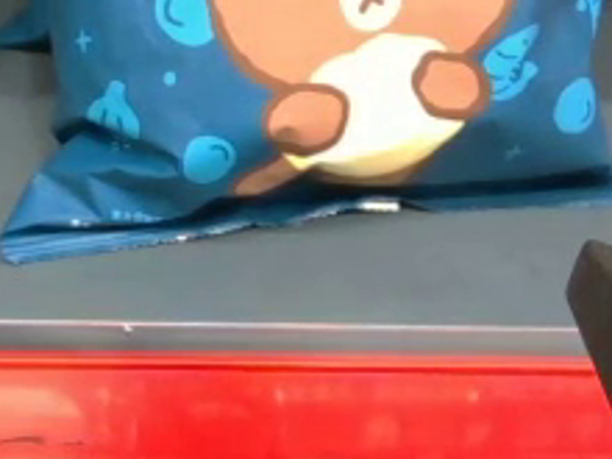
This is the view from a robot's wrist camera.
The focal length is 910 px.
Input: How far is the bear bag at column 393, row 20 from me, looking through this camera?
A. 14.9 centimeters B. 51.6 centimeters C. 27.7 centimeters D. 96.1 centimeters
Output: C.
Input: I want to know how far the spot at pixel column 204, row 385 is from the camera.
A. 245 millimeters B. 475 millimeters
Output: A.
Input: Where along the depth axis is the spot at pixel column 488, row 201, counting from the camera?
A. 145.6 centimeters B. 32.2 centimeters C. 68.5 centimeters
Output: B.
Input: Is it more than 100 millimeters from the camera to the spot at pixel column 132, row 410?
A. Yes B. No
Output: A.
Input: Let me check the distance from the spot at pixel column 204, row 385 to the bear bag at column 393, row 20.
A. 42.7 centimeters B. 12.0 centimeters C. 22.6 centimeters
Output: B.
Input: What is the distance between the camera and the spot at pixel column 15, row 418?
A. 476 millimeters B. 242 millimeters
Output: B.
